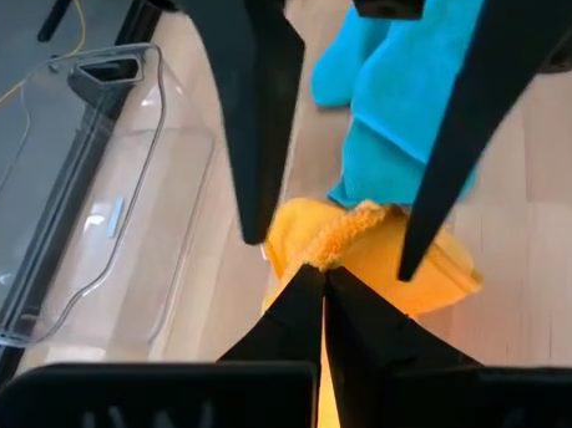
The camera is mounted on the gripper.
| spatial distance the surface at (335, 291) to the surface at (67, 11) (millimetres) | 3135 |
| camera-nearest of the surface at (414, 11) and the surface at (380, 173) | surface at (414, 11) |
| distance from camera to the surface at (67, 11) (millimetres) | 2565 |
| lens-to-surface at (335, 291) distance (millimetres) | 86 |
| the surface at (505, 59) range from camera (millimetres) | 87 |
